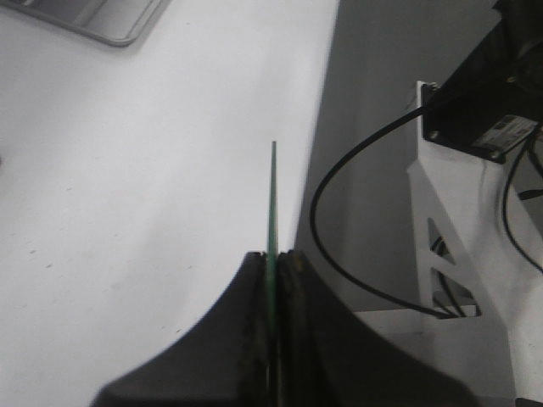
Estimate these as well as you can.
Operator: The spot at pixel (377, 91) and the spot at pixel (159, 194): which is further from the camera?
Robot: spot at pixel (377, 91)
Operator: What's the range from the camera to the spot at pixel (521, 110)? (in mm) Digits only.
Robot: 371
Operator: Looking at this photo, what's the depth of the spot at pixel (279, 166)? (in mm) Digits only.
Robot: 353
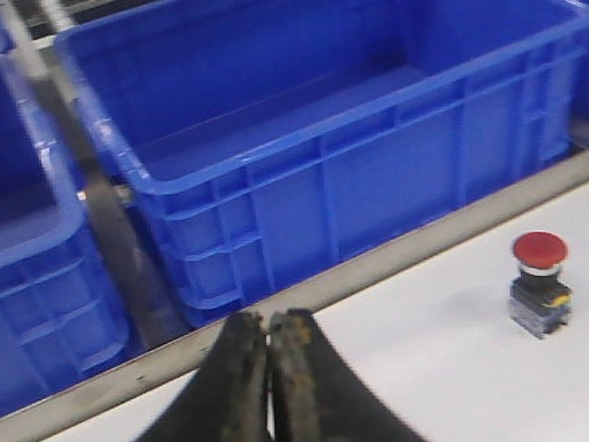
Operator: The spot at pixel (97, 284) and the spot at pixel (471, 253): which is further from the camera?
Robot: spot at pixel (471, 253)
Operator: What's the range from the camera to the spot at pixel (426, 48)? (in mm) Digits only.
Robot: 815
Operator: Looking at this photo, what's the depth of the spot at pixel (573, 148)? (in mm) Digits only.
Robot: 688
